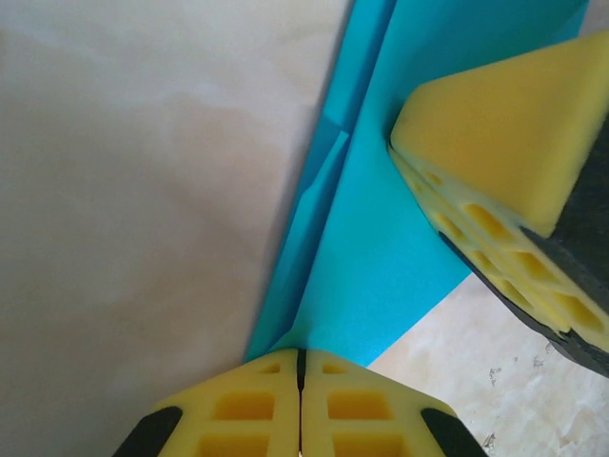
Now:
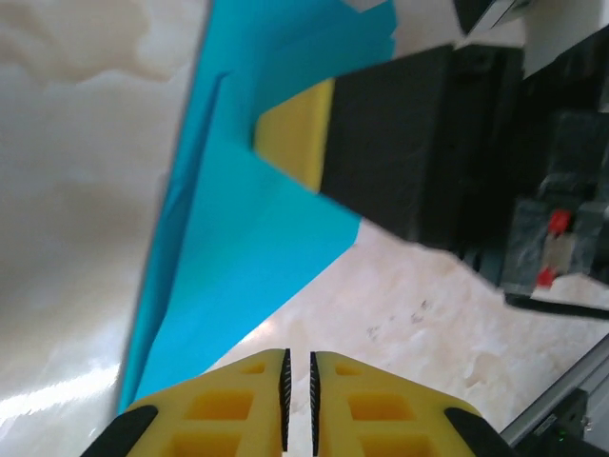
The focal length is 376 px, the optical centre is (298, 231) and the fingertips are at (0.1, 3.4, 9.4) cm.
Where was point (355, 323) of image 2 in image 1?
[481, 361]
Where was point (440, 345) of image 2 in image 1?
[550, 395]
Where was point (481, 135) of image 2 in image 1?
out of view
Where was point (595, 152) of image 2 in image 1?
out of view
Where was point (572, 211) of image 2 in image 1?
out of view
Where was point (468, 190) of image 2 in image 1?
out of view
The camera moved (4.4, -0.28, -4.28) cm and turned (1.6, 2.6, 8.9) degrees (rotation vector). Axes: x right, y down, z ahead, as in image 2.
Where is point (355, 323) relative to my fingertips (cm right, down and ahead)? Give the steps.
Same point in image 1: (481, 361)
Lens distortion: small
Without the rotation = (481, 361) rotated by (-1.6, -2.6, -8.9) degrees = (480, 342)
Shift in x = 480 - 355 = 125 px
Pixels from centre = 480 - 298 = 182 px
Depth = (focal length * move right - pixels from centre * move ahead) / shift = (376 * 4.4 - 182 * (-4.28)) / 125 = (1654.4 - (-778.96)) / 125 = 2433.36 / 125 = 19.5 cm
Right of the camera = (x - centre x) * depth / focal length = (355 - 298) * 19.5 / 376 = 3.0 cm
Down from the camera = (y - centre y) * depth / focal length = (323 - 231) * 19.5 / 376 = 4.8 cm
From the fingertips = (right, down, depth) - fingertips = (3.0, 4.8, 19.5) - (0.1, 3.4, 9.4) = (2.9, 1.4, 10.1) cm
If I closed now, would that point be between the fingertips? no
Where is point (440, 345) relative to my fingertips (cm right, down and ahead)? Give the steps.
Same point in image 1: (550, 395)
Lens distortion: small
Without the rotation = (550, 395) rotated by (-1.6, -2.6, -8.9) degrees = (551, 363)
Shift in x = 551 - 440 = 111 px
Pixels from centre = 551 - 298 = 253 px
Depth = (focal length * move right - pixels from centre * move ahead) / shift = (376 * 4.4 - 253 * (-4.28)) / 111 = (1654.4 - (-1082.84)) / 111 = 2737.24 / 111 = 24.7 cm
Right of the camera = (x - centre x) * depth / focal length = (440 - 298) * 24.7 / 376 = 9.3 cm
Down from the camera = (y - centre y) * depth / focal length = (345 - 231) * 24.7 / 376 = 7.5 cm
From the fingertips = (right, down, depth) - fingertips = (9.3, 7.5, 24.7) - (0.1, 3.4, 9.4) = (9.2, 4.1, 15.3) cm
If I closed now, would that point be between the fingertips? no
